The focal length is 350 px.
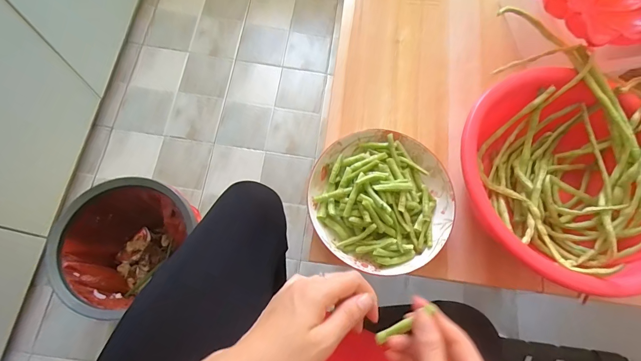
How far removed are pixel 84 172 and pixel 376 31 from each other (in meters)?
0.971

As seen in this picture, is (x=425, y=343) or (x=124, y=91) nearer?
(x=425, y=343)

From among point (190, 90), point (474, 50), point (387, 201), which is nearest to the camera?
point (387, 201)

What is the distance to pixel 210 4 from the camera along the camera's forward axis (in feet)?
4.138

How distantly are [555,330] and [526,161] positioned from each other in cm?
70.3

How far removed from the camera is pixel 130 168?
103.6cm

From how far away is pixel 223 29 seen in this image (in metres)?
1.221

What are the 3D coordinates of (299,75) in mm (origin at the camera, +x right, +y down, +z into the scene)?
(-70, -345, 1147)

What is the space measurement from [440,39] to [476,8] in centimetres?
10.0

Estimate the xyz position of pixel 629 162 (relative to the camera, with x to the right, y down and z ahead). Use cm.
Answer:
(36.9, -2.1, 41.7)

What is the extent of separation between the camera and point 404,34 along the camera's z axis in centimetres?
54.8

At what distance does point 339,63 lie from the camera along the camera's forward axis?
52.2cm

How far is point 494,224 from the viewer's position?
374 mm

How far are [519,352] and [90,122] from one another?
1.202m

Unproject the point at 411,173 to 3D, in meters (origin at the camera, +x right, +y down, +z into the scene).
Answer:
(0.116, -0.008, 0.443)

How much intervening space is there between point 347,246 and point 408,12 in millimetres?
396

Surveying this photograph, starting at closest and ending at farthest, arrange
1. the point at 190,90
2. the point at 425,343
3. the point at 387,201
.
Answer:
the point at 425,343, the point at 387,201, the point at 190,90

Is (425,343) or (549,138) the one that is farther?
(549,138)

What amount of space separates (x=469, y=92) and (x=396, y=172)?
0.192 meters

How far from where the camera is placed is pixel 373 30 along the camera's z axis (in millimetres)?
546

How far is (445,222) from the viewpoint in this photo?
424mm

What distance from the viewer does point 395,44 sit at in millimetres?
541

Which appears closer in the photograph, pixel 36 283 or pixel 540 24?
pixel 540 24
